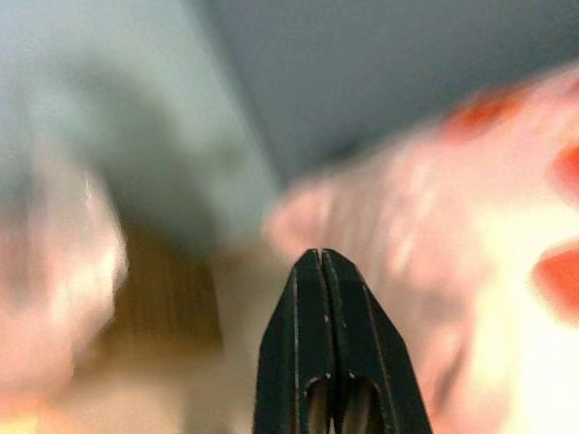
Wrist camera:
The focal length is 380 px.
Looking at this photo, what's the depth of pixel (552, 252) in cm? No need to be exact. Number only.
17

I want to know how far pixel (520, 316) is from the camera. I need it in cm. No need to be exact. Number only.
17

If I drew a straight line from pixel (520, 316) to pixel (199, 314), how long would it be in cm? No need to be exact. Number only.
75

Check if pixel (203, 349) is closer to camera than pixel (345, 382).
No

